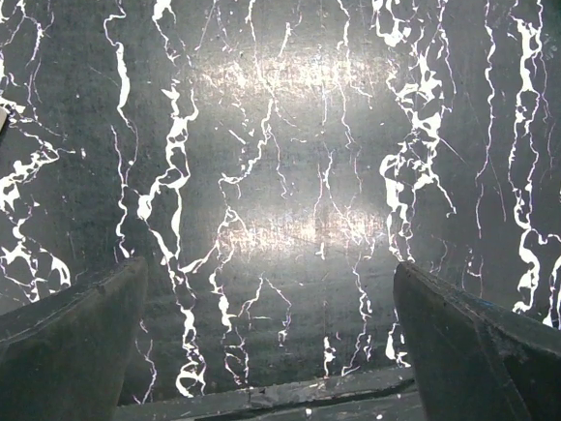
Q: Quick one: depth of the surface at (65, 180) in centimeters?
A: approximately 33.4 cm
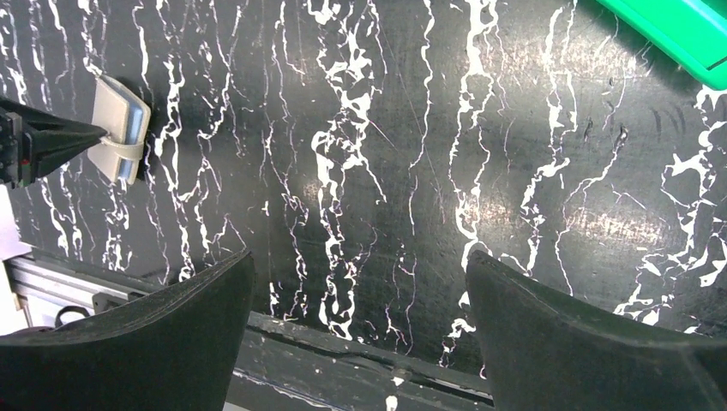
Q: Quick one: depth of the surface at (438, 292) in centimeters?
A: approximately 34.2 cm
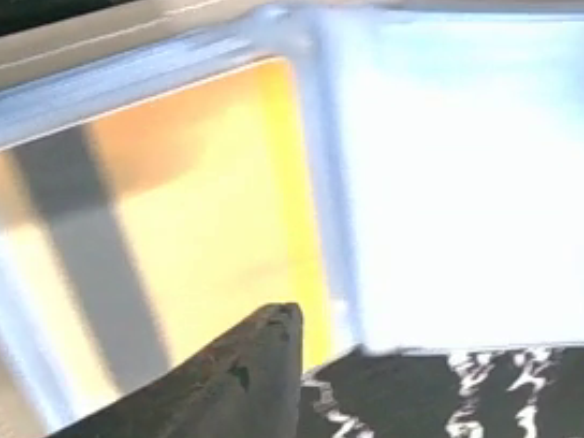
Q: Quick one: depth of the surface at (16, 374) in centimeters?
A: approximately 20.9 cm
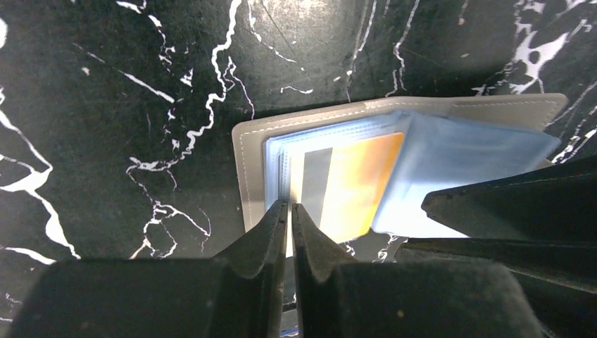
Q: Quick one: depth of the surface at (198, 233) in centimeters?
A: approximately 16.8 cm
